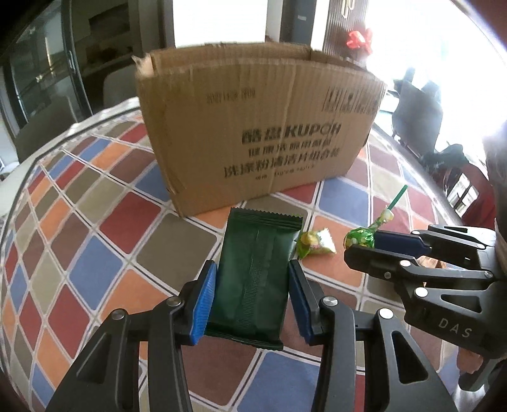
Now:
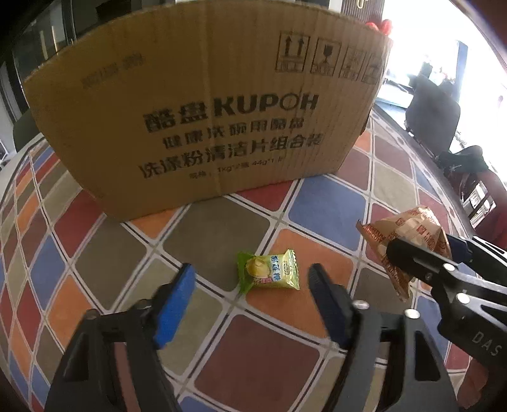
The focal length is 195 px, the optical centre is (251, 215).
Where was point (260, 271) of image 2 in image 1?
[313, 240]
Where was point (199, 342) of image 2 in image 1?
hidden
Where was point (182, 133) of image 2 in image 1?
[262, 147]
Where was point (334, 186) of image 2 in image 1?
[345, 185]
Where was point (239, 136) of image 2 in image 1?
[293, 150]
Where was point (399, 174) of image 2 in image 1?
[390, 174]
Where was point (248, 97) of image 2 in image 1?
[305, 126]
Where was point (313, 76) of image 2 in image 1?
[340, 112]
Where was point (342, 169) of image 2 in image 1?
[349, 172]
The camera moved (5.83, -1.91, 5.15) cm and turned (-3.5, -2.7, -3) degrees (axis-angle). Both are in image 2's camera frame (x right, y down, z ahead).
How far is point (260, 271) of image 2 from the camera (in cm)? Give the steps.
In image 1: (313, 240)
Lens distortion: small
Without the rotation = (313, 240) rotated by (3.5, 2.7, 3) degrees = (322, 232)
Parallax in x = 322 - 260 = 62 px
Pixels from centre = 322 - 251 = 71 px
Depth = (focal length × move right - pixels from centre × move ahead) / parallax = (195 × 5.83 - 71 × 5.15) / 62 = (1136.85 - 365.65) / 62 = 771.2 / 62 = 12.4 cm
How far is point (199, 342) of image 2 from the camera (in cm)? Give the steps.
In image 1: hidden, so can't triangulate
Depth ≈ 10.8 cm
